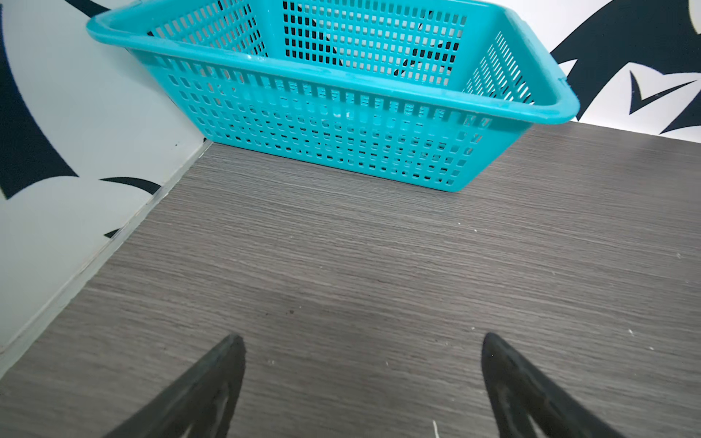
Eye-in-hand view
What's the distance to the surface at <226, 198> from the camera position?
226 millimeters
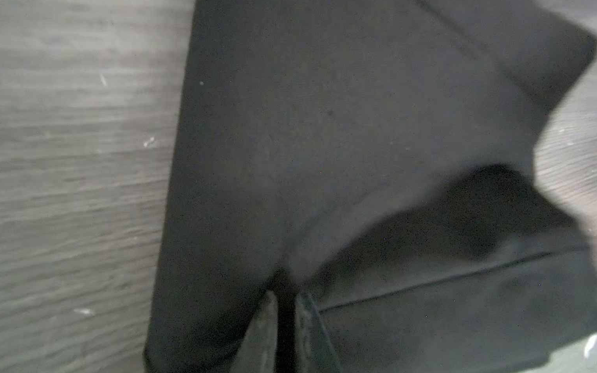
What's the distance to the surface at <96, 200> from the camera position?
87 millimeters
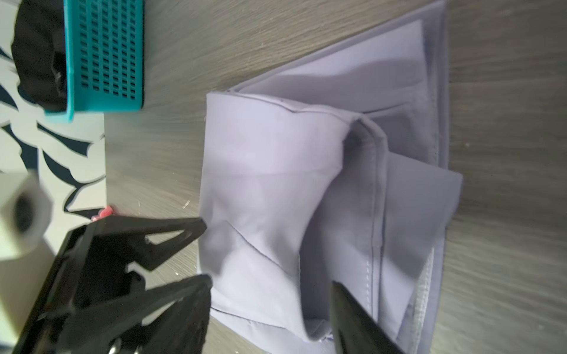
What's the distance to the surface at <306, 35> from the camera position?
164 millimeters
